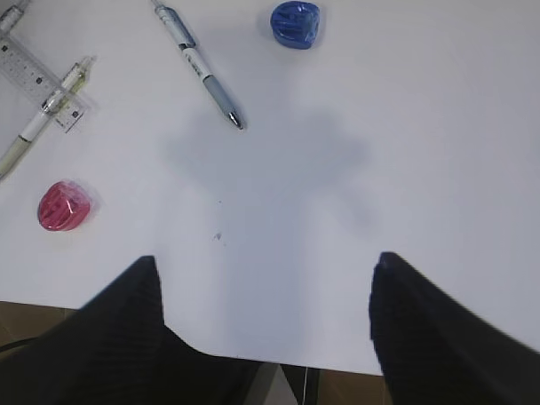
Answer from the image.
Left or right: which way must the jaws travel to line up with the white pen at (75, 78)? Use a full sentence. Measured against the claw, the white pen at (75, 78) lies left.
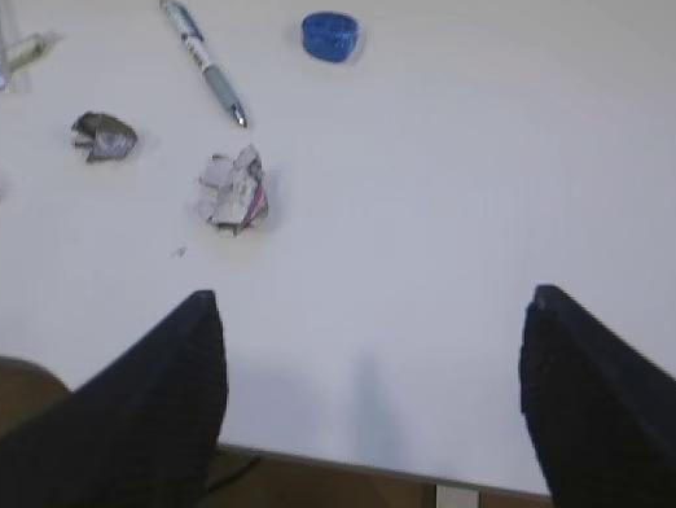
Left or right: which way must the jaws travel to line up with the blue pencil sharpener? Use a full sentence. Measured against the claw, the blue pencil sharpener lies left.
